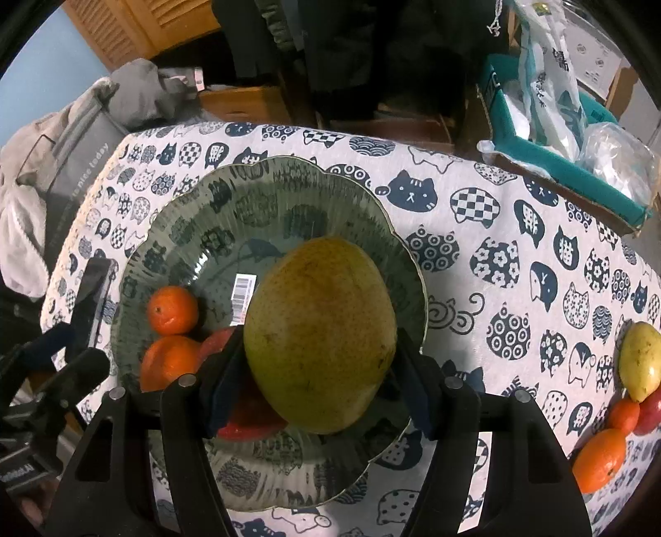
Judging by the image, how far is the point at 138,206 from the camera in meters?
0.270

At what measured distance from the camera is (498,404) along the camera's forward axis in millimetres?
63

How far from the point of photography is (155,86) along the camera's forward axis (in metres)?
0.435

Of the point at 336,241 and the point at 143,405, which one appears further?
the point at 336,241

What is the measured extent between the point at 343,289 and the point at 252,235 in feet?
0.489

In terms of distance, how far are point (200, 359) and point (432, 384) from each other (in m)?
0.121

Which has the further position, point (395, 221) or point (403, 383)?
point (395, 221)

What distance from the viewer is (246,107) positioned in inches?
24.07

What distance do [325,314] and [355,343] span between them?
15 mm

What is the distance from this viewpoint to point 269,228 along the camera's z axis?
0.703 feet

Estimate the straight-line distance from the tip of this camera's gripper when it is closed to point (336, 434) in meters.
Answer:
0.074

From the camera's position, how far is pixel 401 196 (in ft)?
0.605

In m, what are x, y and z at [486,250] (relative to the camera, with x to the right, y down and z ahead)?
(0.112, -0.011, 0.145)

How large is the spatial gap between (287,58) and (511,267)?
1.566 feet

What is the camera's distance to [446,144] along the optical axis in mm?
442

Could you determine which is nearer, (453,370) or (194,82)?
(453,370)

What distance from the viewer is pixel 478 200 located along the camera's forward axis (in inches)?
6.38

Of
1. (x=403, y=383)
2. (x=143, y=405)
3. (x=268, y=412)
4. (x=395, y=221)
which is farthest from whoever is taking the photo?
(x=395, y=221)

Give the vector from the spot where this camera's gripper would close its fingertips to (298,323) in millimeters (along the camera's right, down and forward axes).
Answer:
(-8, -17, -44)

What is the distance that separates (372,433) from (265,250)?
0.162 meters

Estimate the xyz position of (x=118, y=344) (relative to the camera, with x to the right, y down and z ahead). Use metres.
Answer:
(-0.181, 0.069, 0.169)

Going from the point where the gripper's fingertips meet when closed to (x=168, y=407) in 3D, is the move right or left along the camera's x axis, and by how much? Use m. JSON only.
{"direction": "left", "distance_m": 0.047}

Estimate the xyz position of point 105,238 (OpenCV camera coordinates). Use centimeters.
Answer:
(-30.7, -4.1, 27.0)

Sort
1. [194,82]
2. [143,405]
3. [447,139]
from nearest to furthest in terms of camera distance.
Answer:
[143,405], [447,139], [194,82]

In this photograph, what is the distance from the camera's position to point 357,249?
0.340 ft

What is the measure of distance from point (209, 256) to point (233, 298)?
2.06 inches

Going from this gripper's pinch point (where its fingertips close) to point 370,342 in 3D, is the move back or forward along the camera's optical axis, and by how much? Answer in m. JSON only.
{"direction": "back", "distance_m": 0.042}
